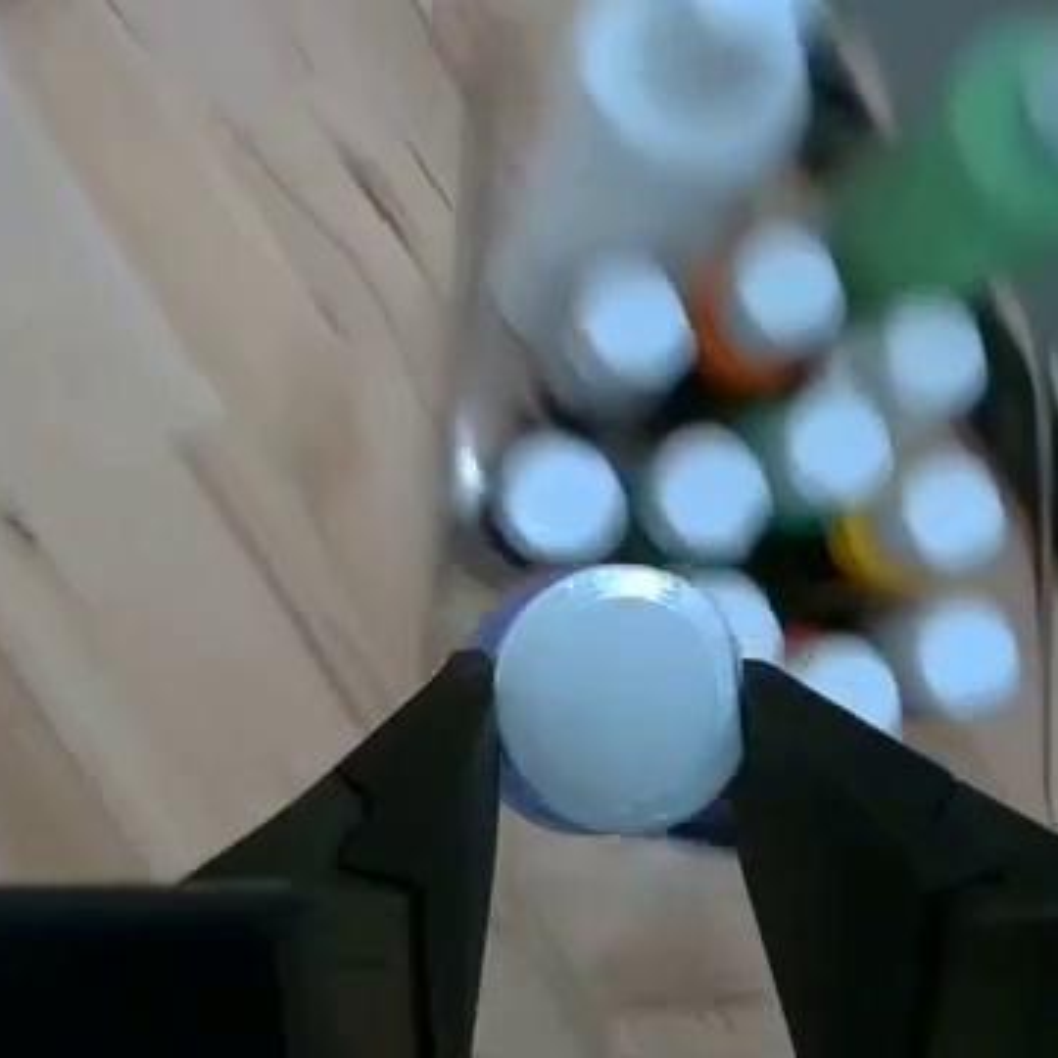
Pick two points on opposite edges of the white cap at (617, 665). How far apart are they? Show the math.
Real size ≈ 2.7 cm
Opposite edges: (617, 568), (617, 830)
Size in pixels = 830 - 568 = 262 px
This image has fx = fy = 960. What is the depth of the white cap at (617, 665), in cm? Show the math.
Depth = focal length × real size / size in pixels = 960 × 2.7 / 262 = 9.9 cm
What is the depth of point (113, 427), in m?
0.303
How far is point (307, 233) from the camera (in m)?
0.320
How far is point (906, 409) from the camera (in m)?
0.244
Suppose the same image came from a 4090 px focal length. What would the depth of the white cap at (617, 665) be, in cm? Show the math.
Depth = focal length × real size / size in pixels = 4090 × 2.7 / 262 = 42.1 cm
